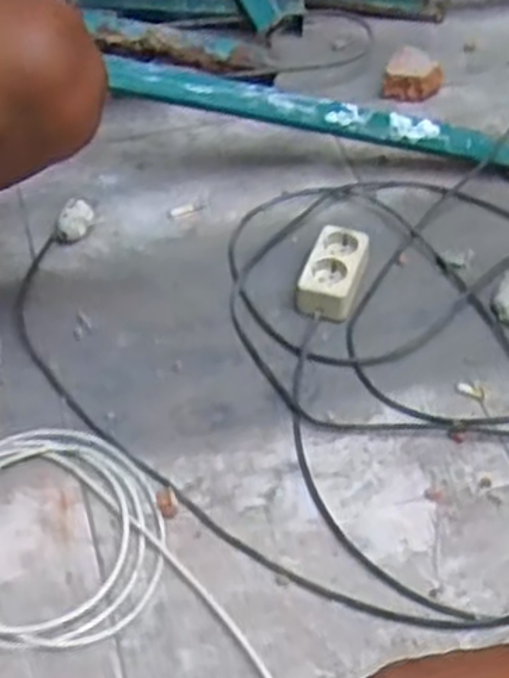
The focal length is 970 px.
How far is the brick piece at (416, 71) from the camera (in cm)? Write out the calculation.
Endpoints: (382, 75), (443, 75)
Real size ~ 8.1 cm
Apparent size = 443 - 382 = 61 px
Depth = focal length * real size / apparent size = 970 * 8.1 / 61 = 128.8 cm
